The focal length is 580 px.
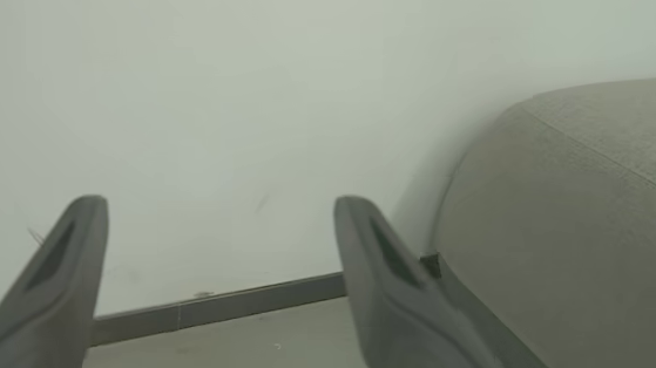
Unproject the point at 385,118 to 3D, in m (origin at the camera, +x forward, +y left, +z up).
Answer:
(0.729, -0.070, 0.081)

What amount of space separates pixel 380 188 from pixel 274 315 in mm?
240

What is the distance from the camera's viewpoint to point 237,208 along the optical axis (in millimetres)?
700

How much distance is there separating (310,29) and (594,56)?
1.415 feet

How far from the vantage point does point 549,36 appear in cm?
77.2

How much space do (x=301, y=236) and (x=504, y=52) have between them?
34.8 centimetres

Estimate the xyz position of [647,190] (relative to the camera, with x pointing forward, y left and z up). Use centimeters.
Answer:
(58.4, -29.9, -0.6)

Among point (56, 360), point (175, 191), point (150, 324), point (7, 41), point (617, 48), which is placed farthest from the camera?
point (617, 48)

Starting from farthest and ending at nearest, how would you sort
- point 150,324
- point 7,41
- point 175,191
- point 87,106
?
point 150,324 > point 175,191 > point 87,106 > point 7,41

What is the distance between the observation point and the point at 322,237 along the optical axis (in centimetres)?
79.4

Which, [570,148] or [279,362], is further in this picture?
[279,362]

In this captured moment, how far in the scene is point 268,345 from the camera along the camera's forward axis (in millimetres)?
777

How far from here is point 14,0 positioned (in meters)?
0.464

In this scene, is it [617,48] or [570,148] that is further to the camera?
[617,48]

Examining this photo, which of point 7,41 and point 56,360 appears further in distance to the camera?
point 7,41

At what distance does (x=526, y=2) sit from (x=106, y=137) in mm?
523

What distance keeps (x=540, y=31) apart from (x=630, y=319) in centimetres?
36.8

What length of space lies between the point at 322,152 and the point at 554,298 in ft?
0.989

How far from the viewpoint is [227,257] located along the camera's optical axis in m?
0.737

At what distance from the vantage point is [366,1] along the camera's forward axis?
628 millimetres

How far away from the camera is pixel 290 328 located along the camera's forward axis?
81.3 cm

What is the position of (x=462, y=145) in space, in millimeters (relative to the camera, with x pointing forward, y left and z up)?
(815, -182, 52)

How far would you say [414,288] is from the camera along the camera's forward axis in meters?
0.086
